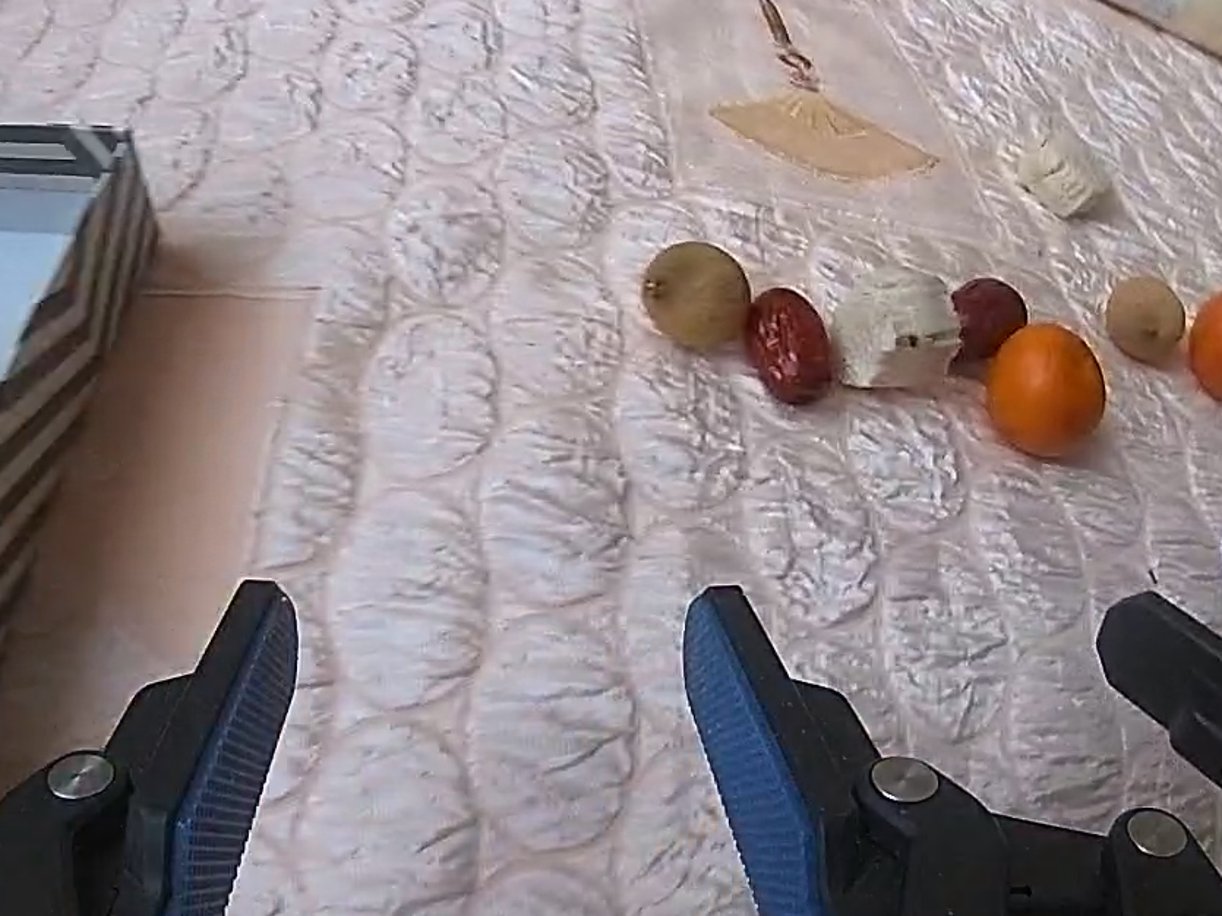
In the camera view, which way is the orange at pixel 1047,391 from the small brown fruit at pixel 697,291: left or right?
right
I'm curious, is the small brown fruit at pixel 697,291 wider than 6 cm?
no
